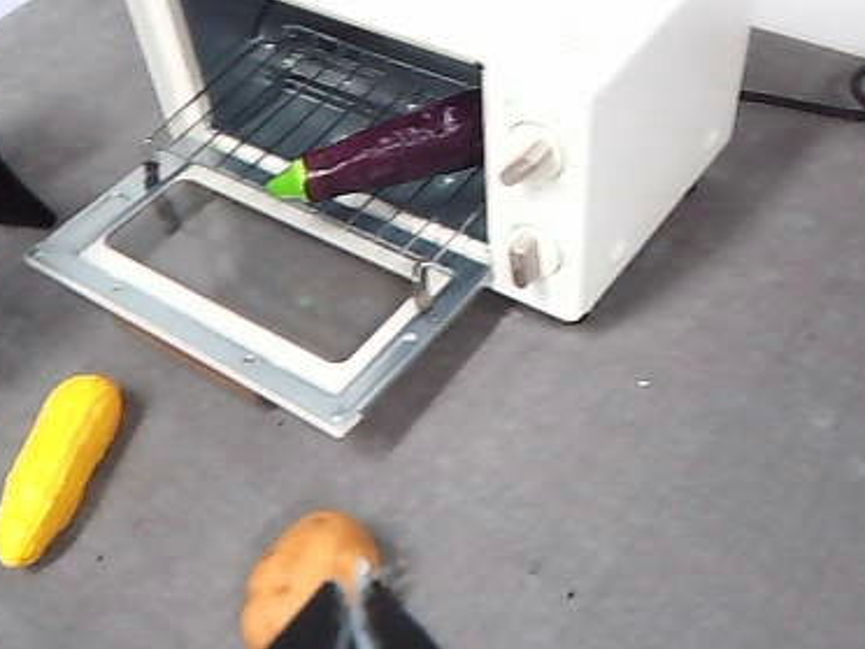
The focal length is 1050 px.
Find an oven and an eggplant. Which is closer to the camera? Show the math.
Oven: at (570, 15), depth ≈ 55.7 cm
Eggplant: at (389, 150), depth ≈ 65.1 cm
Depths: 55.7 < 65.1
Answer: oven
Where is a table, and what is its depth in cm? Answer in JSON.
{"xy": [803, 431], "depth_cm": 62.1}
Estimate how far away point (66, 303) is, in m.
0.767
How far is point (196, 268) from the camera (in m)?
0.772
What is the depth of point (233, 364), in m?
0.652
